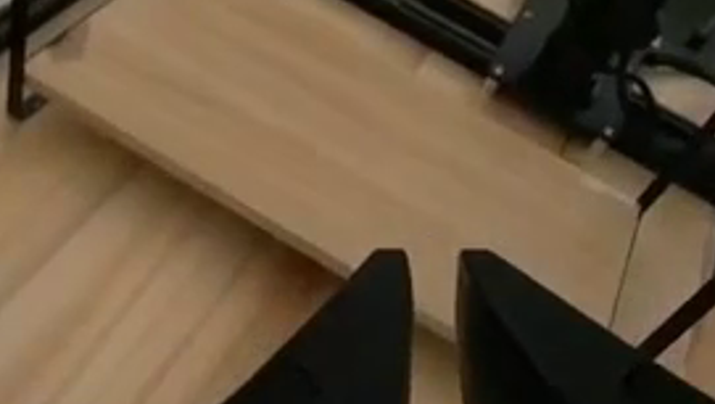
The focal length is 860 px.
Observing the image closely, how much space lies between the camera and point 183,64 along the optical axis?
1.906 feet

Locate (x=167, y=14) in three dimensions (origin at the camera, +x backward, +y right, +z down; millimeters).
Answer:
(-608, -136, -135)

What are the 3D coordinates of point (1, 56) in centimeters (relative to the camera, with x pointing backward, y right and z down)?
(-59.4, -24.9, -10.2)

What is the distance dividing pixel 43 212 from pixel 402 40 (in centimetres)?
35.7

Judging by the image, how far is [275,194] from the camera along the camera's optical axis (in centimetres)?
53.6

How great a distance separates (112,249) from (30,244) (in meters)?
0.05

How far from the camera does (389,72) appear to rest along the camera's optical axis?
2.127 feet

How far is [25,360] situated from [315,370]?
0.43 metres

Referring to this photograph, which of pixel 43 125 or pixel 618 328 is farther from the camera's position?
pixel 618 328

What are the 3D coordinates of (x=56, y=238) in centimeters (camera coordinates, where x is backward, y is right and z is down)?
(-51.5, -18.0, 2.2)

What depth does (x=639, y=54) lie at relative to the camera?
74.0 centimetres

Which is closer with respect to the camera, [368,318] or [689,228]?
[368,318]

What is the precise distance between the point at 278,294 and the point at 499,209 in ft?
0.54

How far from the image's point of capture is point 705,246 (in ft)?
2.34

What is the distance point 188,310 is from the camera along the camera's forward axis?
0.52m

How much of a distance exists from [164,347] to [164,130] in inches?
5.31

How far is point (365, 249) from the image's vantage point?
1.743ft

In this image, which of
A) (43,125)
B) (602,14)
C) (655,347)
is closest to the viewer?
(655,347)

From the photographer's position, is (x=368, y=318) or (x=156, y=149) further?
(x=156, y=149)

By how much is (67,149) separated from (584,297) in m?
0.35

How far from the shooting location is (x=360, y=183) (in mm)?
564

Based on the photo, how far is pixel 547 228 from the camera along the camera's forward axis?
0.60 m

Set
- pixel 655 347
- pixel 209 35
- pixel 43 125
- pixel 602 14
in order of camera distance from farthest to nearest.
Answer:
pixel 602 14, pixel 209 35, pixel 43 125, pixel 655 347
